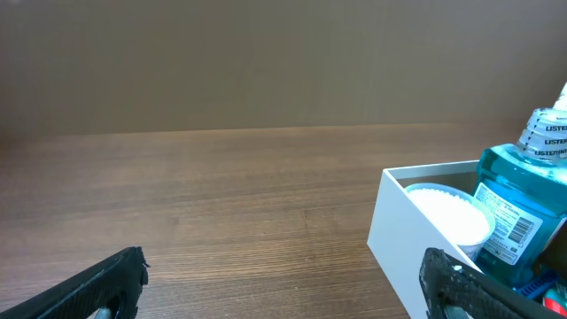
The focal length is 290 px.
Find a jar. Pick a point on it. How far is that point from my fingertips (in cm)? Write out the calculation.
Where the fingertips would meet: at (280, 262), depth ≈ 9.5 cm
Jar: at (447, 213), depth ≈ 26.1 cm
Ahead = object depth − fingertip depth = 26.1 − 9.5 = 16.6 cm
Right of the fingertips ≈ 15.1 cm
Down from the fingertips ≈ 1.5 cm
Distance = √(ahead² + right² + down²) = √(16.6² + 15.1² + 1.5²) = 22.5 cm
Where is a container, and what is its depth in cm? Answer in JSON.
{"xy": [400, 231], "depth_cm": 26.1}
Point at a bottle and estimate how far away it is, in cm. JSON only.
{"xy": [523, 213], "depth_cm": 23.9}
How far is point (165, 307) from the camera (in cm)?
26.3
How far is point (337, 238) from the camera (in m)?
0.340
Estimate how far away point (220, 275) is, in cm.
29.4
